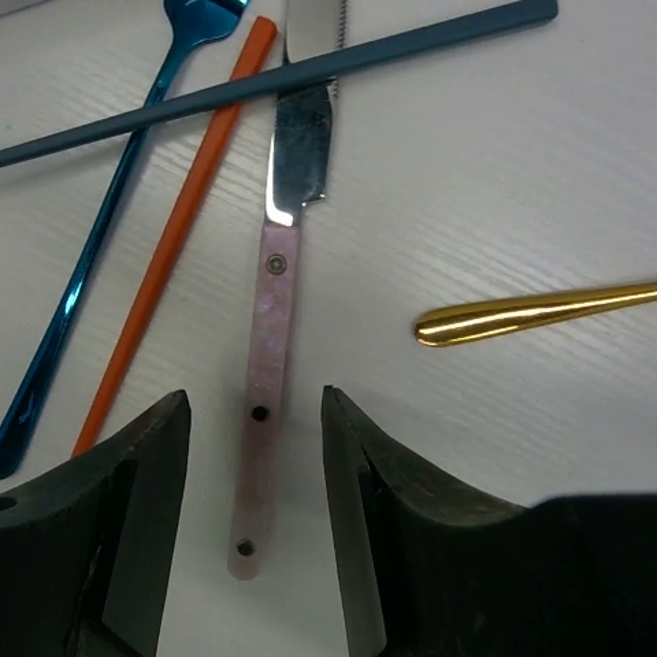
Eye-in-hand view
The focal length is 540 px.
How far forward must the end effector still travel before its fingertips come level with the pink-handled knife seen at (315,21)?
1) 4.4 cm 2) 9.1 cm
2
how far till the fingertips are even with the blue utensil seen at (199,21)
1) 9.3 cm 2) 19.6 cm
1
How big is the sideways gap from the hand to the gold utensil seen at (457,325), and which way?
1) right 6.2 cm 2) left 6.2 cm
1
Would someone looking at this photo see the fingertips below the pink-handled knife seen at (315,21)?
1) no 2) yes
2
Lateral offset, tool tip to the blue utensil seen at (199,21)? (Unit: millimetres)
left 17 mm
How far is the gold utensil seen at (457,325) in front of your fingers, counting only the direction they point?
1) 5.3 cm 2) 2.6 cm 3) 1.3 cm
2
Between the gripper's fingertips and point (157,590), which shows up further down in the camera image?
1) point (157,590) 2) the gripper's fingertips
1
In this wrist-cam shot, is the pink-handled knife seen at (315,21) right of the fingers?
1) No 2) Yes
2
